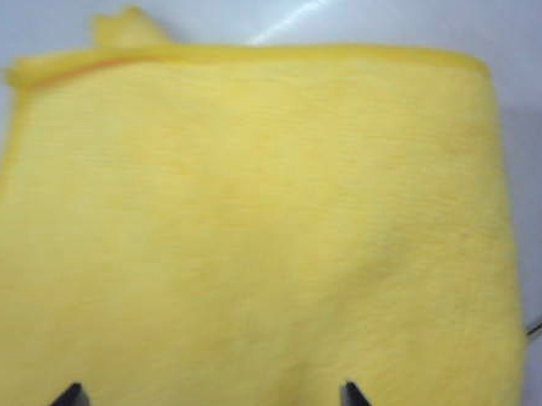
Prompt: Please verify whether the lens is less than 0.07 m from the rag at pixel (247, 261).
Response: No

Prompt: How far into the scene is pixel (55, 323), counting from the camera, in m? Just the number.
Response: 0.169

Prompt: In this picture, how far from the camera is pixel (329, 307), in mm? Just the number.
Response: 153

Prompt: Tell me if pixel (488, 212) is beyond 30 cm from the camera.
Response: No

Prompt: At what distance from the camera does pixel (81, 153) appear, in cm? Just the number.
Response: 18.5

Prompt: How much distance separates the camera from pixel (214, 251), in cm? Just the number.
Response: 16.5

